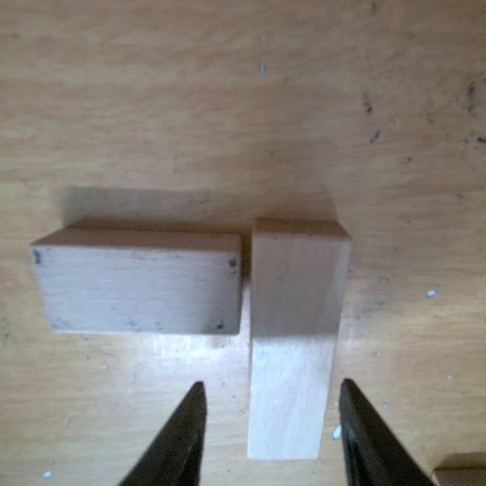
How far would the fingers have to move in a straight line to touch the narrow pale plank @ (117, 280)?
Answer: ~2.4 in
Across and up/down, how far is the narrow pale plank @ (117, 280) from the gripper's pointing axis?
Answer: left by 1.8 in / up by 1.6 in
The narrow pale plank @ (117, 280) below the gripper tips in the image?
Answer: no
